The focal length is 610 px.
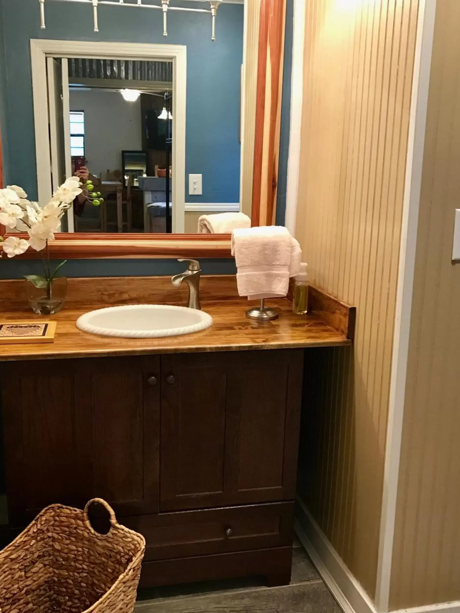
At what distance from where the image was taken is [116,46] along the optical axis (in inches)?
77.8

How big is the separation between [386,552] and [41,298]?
127 centimetres

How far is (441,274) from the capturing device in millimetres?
1514

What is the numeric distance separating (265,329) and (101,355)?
1.68 feet

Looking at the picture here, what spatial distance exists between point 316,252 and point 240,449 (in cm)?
70

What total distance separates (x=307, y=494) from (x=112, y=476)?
812 mm

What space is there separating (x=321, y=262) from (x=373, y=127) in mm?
513

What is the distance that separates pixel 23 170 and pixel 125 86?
1.41 feet

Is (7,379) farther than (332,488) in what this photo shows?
No

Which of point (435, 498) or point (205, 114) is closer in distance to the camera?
point (435, 498)

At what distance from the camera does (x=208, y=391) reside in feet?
5.74

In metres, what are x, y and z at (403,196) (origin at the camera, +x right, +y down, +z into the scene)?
(0.41, -0.26, 1.48)

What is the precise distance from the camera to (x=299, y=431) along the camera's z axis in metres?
2.02

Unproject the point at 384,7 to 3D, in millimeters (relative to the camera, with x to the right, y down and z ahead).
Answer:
(385, -749, 1548)

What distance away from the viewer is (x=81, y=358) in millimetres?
1649

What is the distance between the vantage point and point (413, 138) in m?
1.43

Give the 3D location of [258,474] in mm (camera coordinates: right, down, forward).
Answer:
(86, 511, 1843)

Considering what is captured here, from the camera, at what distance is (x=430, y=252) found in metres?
1.49

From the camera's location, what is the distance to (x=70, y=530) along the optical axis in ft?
5.40

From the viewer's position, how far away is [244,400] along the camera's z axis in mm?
1781
